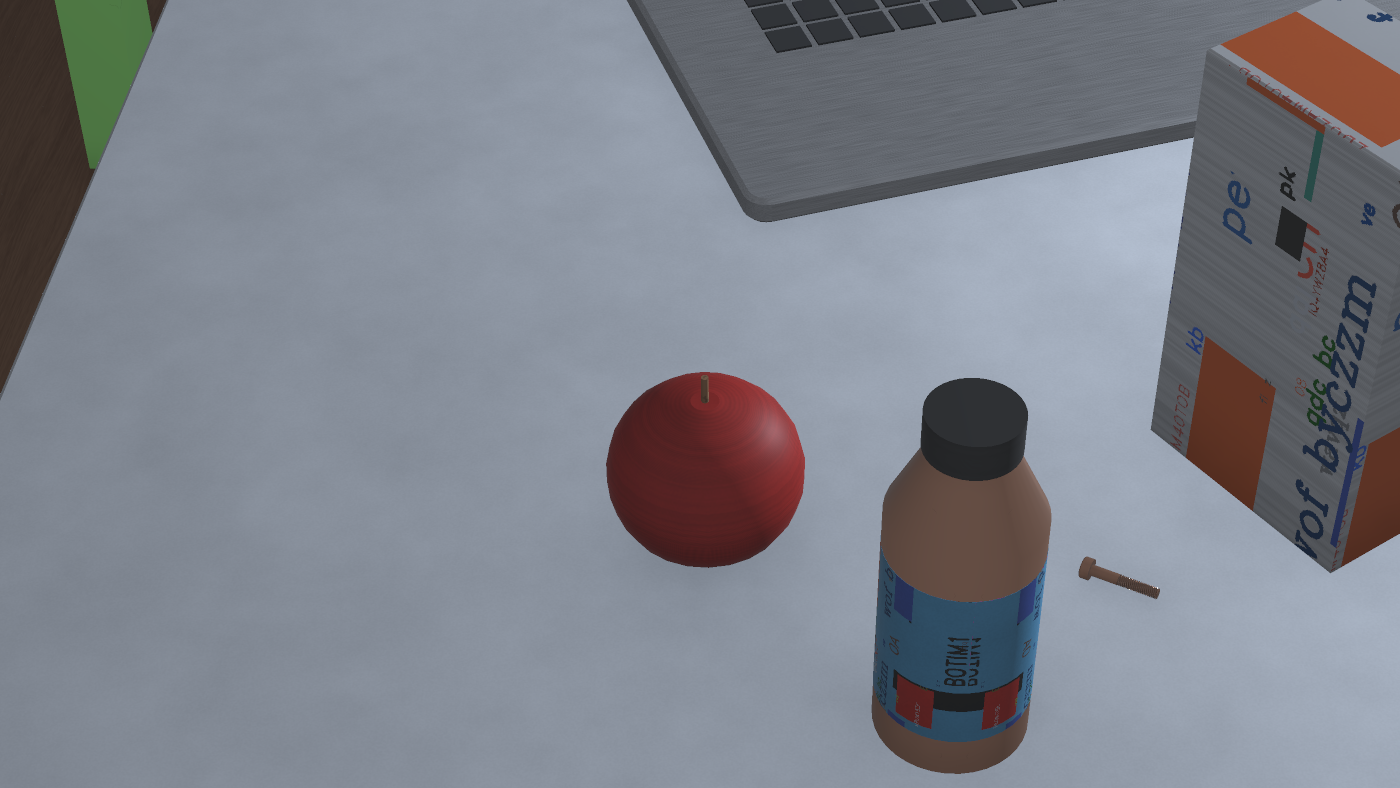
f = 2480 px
**Could you estimate how far the bottle seen at column 960, row 584 is from the camera?**
Somewhere near 71.7 cm.

**Could you estimate how far the bolt seen at column 1115, row 578 is from the camera?**
Somewhere near 82.8 cm.

**Could you estimate how far point column 1371, row 354 is from the camera?**
Somewhere near 77.5 cm.

